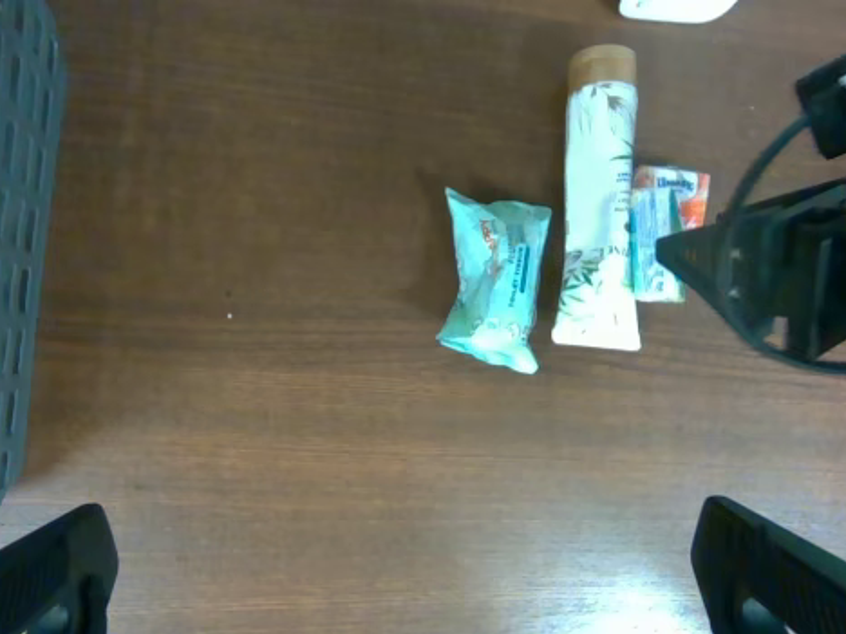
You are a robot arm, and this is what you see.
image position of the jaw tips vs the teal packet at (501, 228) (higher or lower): lower
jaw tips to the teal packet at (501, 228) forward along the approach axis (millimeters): 309
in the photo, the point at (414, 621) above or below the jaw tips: below
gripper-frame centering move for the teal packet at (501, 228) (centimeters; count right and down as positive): +6.1, +4.2
